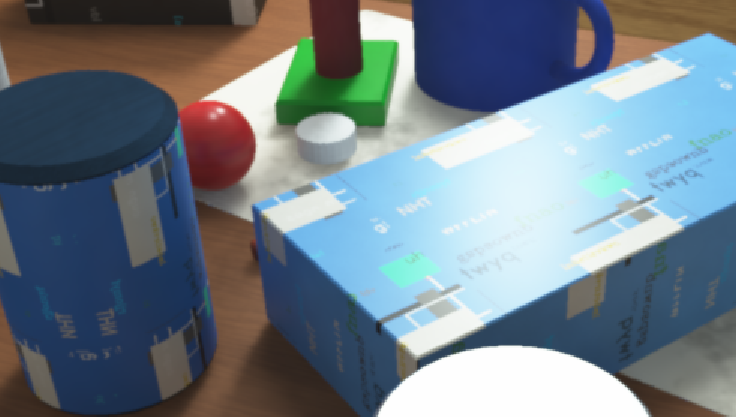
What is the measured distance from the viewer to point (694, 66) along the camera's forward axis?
0.512m

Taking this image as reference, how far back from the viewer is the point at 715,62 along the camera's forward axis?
1.689ft

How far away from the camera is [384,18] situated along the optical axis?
2.324 ft

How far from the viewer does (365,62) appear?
0.626 meters

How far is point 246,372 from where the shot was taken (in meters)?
0.441

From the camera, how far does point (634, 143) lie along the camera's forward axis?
0.458 metres

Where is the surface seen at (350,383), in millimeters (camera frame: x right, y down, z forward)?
(-7, 64, 412)

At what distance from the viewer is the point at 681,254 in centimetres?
41.3

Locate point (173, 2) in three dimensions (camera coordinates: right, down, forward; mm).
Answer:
(-119, -126, 705)

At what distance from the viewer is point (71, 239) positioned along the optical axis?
376 millimetres

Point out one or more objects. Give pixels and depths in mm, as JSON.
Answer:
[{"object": "box", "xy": [573, 221], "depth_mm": 413}]
